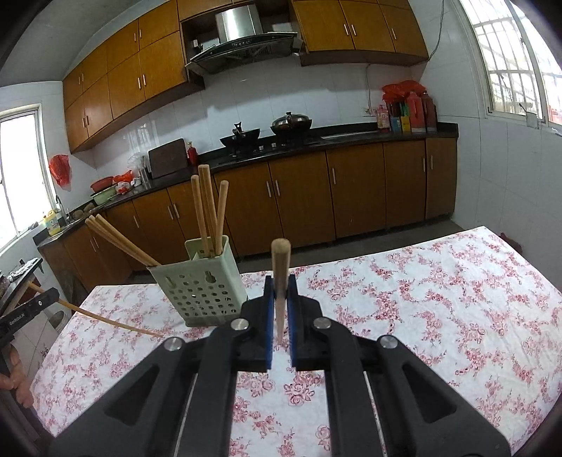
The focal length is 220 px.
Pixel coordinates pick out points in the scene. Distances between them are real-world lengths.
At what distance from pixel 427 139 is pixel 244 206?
143.6 cm

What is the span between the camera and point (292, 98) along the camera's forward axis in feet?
5.308

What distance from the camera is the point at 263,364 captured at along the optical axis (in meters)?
0.062

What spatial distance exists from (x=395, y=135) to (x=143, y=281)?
2386 mm

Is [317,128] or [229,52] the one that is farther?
[317,128]

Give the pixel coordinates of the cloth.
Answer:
[105,351]

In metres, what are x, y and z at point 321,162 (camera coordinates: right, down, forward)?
(0.264, -0.432, 1.324)

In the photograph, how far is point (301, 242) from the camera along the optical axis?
158.3cm

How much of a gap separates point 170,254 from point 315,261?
1.170 metres

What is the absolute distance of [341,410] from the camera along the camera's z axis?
3.9 cm

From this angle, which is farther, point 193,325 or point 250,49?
point 250,49

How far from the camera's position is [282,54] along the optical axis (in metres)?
1.384

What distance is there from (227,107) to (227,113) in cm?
5.0

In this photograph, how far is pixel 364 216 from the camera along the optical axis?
4.893ft

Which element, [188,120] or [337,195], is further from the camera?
[188,120]

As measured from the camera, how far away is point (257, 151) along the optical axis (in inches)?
57.60

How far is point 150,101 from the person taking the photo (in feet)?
4.303

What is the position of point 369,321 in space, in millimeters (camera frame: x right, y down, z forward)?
(138, 141, 291)
